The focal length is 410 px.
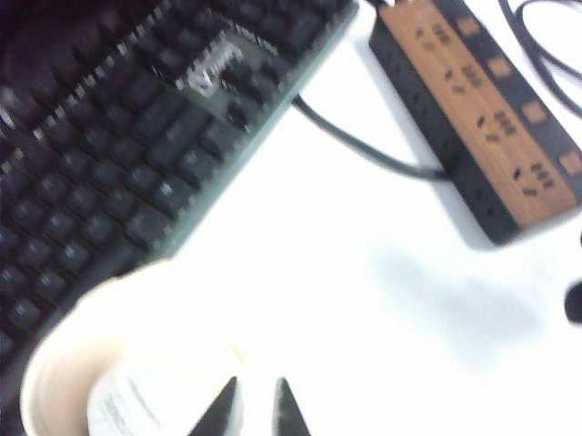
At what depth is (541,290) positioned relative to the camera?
26.5 cm

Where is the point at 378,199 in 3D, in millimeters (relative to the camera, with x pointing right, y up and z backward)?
(56, 14, -288)

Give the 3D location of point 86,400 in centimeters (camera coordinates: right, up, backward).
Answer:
(-11.0, -9.4, -21.5)

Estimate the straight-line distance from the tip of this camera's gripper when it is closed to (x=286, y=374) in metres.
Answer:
0.160

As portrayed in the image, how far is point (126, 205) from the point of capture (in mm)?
240

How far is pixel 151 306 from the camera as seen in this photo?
0.761 feet

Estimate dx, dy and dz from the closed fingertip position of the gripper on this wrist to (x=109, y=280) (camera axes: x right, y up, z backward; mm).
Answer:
(-94, 5, -131)

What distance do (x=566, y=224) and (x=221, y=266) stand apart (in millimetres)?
234

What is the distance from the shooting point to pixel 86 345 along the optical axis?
0.711 feet

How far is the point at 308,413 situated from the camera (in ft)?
0.781

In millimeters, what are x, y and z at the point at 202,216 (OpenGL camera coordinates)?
(-65, 2, -279)

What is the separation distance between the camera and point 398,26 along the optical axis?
0.992ft

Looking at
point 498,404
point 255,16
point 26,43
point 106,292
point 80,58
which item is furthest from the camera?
point 26,43

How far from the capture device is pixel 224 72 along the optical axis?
28.0 cm

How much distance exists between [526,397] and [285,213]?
0.603 feet

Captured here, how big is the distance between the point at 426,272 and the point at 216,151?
155 millimetres

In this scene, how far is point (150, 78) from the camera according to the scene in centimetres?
26.6

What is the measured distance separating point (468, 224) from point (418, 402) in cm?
12.0

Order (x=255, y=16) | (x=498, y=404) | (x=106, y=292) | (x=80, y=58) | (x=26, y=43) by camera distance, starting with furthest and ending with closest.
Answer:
(x=26, y=43) > (x=255, y=16) > (x=80, y=58) > (x=498, y=404) > (x=106, y=292)

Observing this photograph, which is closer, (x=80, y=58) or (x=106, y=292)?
(x=106, y=292)

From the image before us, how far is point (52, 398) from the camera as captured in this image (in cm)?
20.1

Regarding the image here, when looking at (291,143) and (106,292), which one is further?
(291,143)

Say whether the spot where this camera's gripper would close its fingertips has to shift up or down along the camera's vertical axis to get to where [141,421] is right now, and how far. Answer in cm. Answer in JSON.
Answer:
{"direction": "down", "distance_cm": 5.4}

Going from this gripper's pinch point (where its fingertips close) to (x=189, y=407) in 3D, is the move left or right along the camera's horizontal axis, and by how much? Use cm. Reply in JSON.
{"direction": "left", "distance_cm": 4.2}

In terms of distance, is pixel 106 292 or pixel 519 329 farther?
pixel 519 329

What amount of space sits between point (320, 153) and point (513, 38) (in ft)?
0.625

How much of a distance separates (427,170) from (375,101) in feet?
0.229
